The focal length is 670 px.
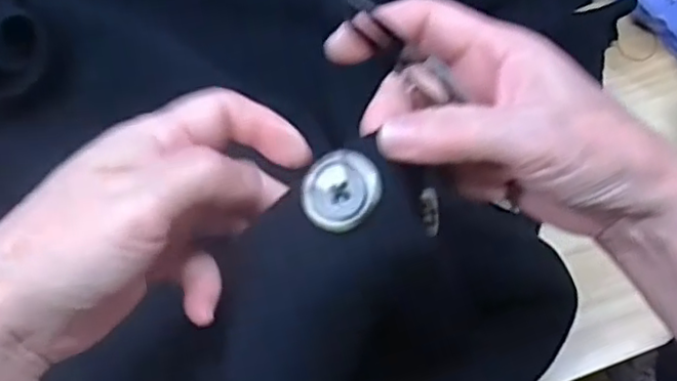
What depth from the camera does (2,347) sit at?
0.208 metres

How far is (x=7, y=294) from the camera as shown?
0.201 meters

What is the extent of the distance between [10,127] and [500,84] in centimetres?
31.4

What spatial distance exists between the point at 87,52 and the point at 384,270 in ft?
0.879

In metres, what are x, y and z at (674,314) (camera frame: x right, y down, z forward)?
(0.136, 0.051, 0.273)

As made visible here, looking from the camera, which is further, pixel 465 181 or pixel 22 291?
pixel 465 181

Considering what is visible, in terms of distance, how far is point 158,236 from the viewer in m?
0.210

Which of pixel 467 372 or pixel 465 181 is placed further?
pixel 467 372

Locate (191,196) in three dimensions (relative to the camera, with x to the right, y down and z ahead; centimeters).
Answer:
(-4.7, 0.2, 21.5)

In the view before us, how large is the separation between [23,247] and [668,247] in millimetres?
224

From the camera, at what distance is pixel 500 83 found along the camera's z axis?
24.5cm

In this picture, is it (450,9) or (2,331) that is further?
(450,9)

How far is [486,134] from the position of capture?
0.229 m

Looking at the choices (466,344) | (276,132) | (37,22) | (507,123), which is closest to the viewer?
(507,123)

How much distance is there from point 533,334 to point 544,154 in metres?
0.190

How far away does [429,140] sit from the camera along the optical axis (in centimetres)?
23.3

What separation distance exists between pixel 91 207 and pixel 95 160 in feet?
0.075

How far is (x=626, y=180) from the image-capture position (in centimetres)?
23.5

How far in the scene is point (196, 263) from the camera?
0.260 m

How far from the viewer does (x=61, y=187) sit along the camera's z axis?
21.1 centimetres

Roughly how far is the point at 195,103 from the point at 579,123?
13.6cm

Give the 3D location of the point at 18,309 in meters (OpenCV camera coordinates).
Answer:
(-0.097, 0.036, 0.203)

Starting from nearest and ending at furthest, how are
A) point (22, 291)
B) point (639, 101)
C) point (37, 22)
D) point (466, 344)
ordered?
point (22, 291)
point (466, 344)
point (37, 22)
point (639, 101)
